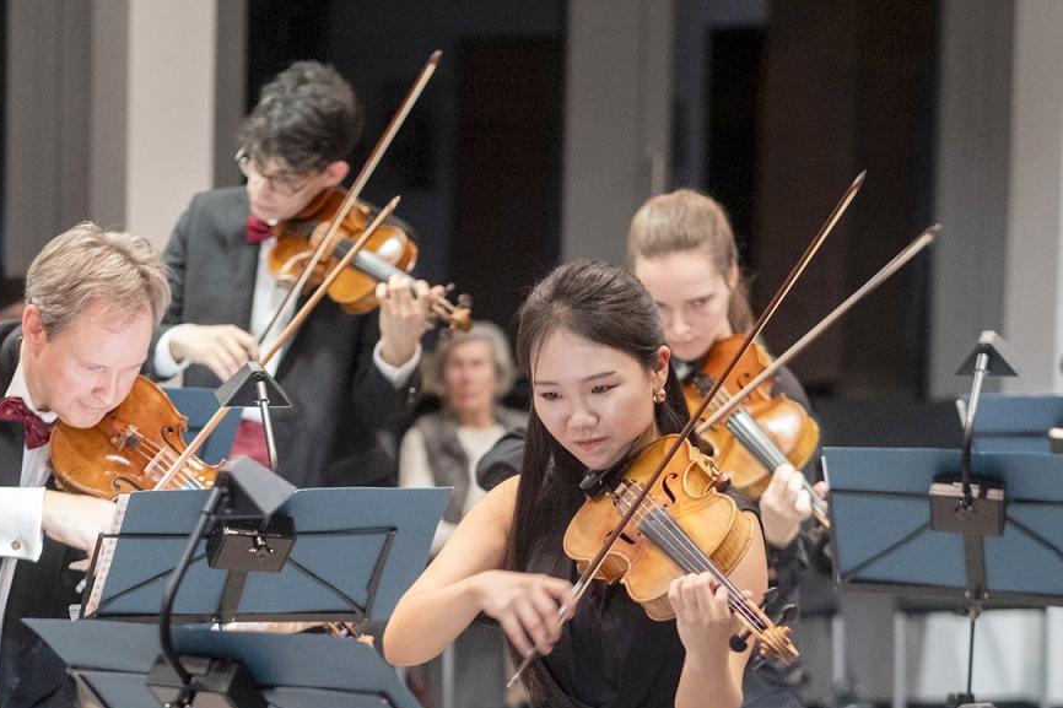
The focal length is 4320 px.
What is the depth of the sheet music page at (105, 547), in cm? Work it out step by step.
Edges: (123, 494), (84, 614)
Real size: about 15.5 cm
Size in pixels = sqrt((123 - 84)^2 + (614 - 494)^2) = 126 px
Distance = focal length * real size / size in pixels = 4320 * 15.5 / 126 = 531.4 cm
